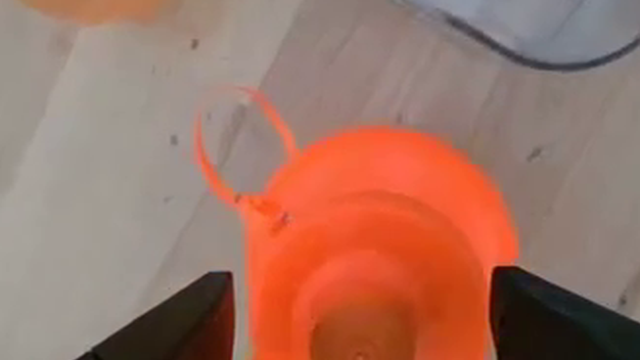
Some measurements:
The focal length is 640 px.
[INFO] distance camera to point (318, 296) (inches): 4.5
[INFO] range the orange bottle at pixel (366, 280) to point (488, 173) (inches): 7.4
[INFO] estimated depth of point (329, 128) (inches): 11.5
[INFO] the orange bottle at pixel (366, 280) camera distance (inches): 4.4
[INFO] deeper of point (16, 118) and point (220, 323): point (16, 118)
